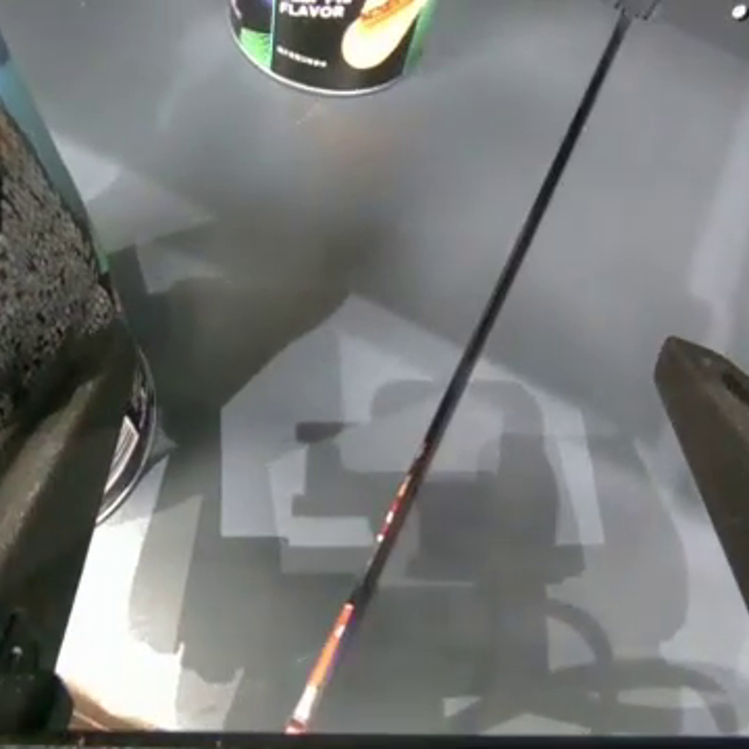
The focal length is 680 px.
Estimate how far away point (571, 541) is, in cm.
17.9
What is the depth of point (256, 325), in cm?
19.5
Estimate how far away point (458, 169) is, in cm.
22.8
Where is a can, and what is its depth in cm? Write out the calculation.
Location: (340, 48)
Endpoints: (240, 47), (421, 47)
Span in pixels = 421 − 240 = 181 px
Actual span ≈ 6.2 cm
Distance from the camera = focal length × actual span / span in pixels = 680 × 6.2 / 181 = 23.3 cm
